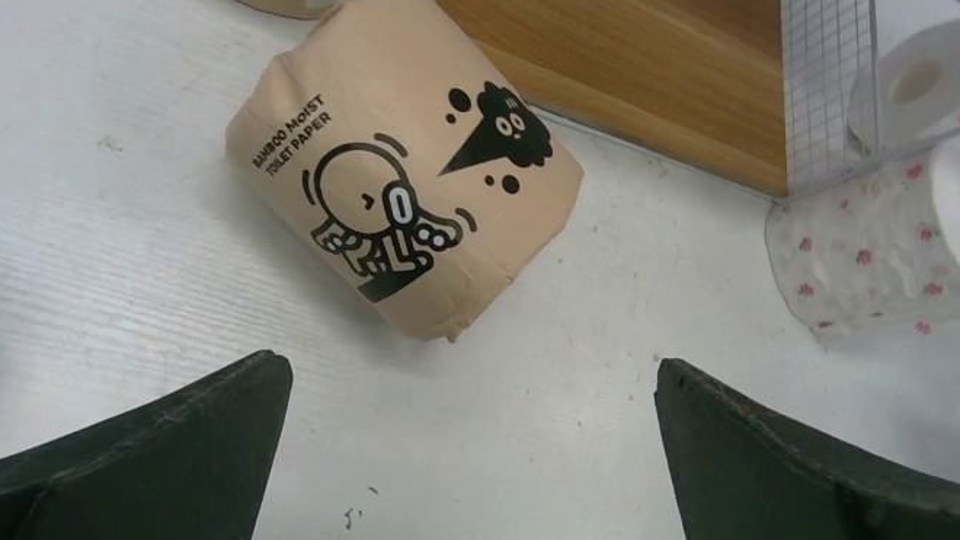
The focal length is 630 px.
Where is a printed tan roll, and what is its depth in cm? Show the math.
Pixel: (393, 147)
Edge pixels: (297, 50), (518, 271)
Span in the image = sqrt((518 - 297)^2 + (271 - 50)^2) = 313 px
Actual span: about 11.0 cm
Distance from the camera = focal length * actual span / span in the image = 630 * 11.0 / 313 = 22.1 cm
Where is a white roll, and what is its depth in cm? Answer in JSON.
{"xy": [904, 246], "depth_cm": 36.7}
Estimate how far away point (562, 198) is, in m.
0.254
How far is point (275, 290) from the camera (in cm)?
28.6
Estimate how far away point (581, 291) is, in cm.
36.5
